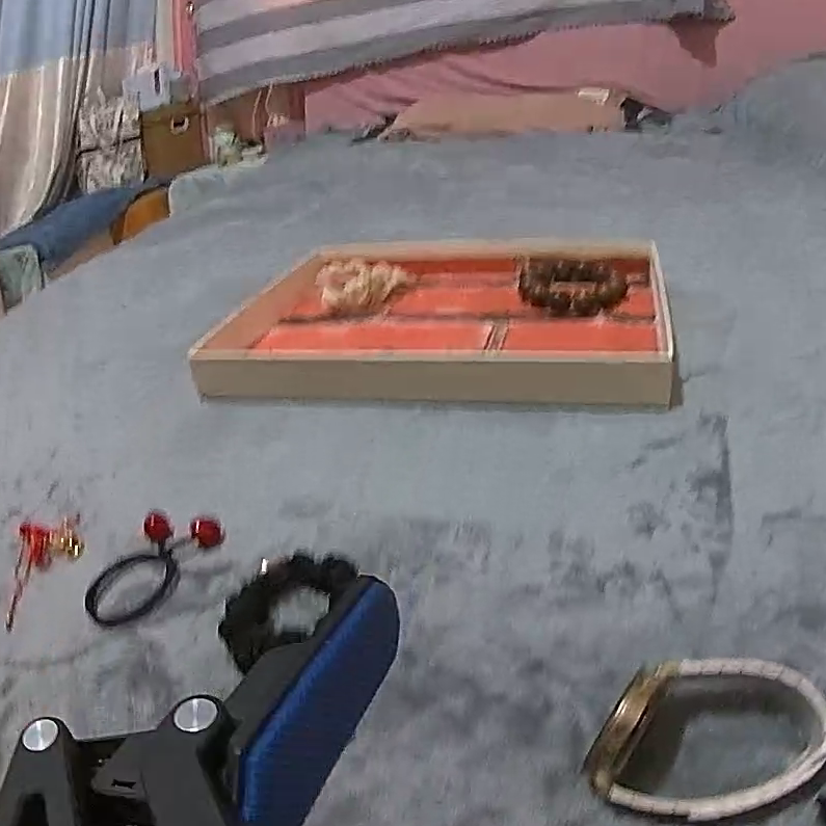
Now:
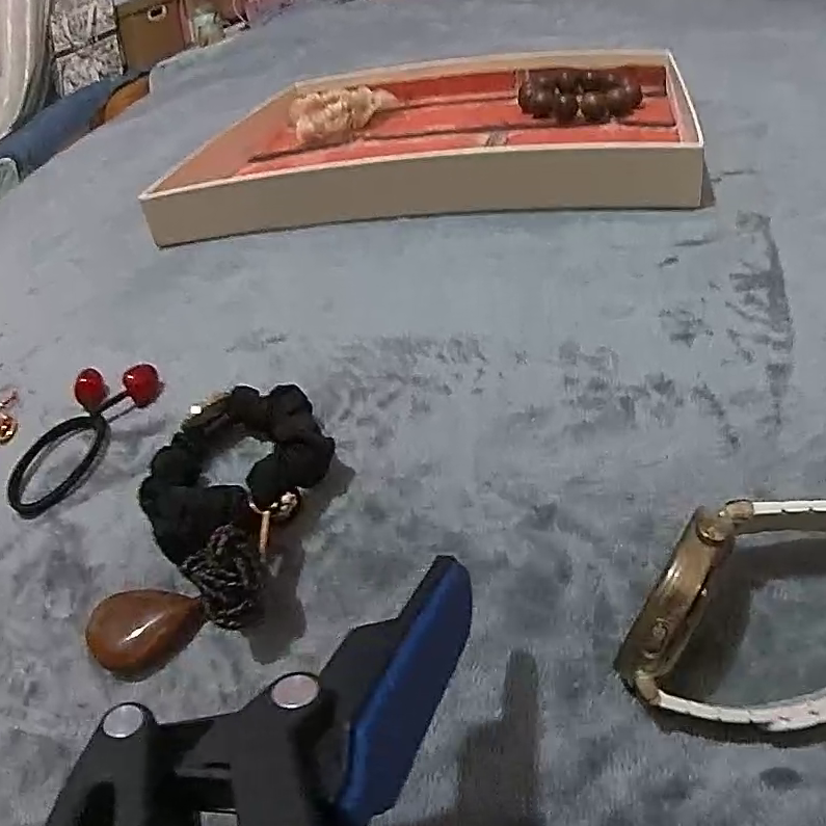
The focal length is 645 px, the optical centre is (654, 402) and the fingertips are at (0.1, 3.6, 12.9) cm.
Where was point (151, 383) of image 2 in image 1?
[215, 534]
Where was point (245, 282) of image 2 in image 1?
[287, 450]
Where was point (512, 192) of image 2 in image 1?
[512, 389]
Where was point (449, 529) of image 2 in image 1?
[464, 672]
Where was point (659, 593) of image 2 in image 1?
[612, 721]
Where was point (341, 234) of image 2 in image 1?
[367, 414]
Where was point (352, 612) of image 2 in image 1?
[392, 727]
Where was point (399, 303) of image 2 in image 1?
[420, 489]
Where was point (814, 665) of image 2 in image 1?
[728, 774]
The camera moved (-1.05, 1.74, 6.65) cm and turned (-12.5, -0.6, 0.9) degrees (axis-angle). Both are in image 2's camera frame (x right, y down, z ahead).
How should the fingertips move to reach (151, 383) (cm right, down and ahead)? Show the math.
Same point in image 1: (215, 534)
Lens distortion: too large to triangulate
Depth by eye ≈ 19.3 cm
Right of the camera ≈ -19.5 cm
Down from the camera ≈ -0.7 cm
Offset = (right, down, depth) - fingertips = (-19.5, -0.7, 19.3) - (0.1, 3.6, 12.9) = (-19.6, -4.3, 6.4) cm
Between the fingers? no
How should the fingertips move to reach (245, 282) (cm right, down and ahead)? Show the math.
Same point in image 1: (287, 450)
Lens distortion: too large to triangulate
Depth by eye ≈ 26.0 cm
Right of the camera ≈ -19.6 cm
Down from the camera ≈ -5.8 cm
Offset = (right, down, depth) - fingertips = (-19.6, -5.8, 26.0) - (0.1, 3.6, 12.9) = (-19.7, -9.4, 13.1) cm
Between the fingers? no
